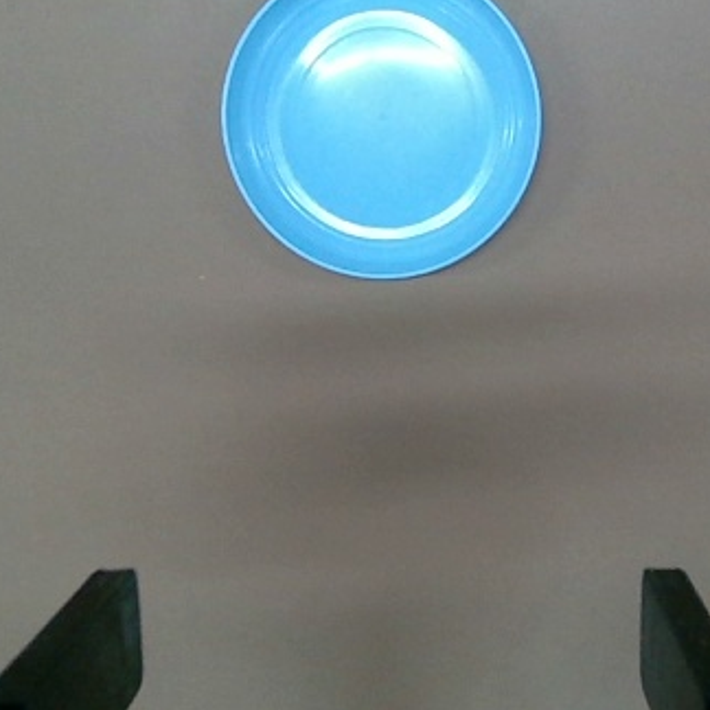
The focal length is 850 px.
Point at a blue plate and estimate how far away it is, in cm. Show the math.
Position in the image: (380, 101)
Edges: (222, 117), (540, 117)
Apparent span = 540 - 222 = 318 px
Actual span ≈ 19.7 cm
Distance from the camera = focal length × actual span / apparent span = 850 × 19.7 / 318 = 52.7 cm
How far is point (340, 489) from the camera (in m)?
0.588
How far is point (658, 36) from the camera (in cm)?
53.9
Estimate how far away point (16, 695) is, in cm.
11.4
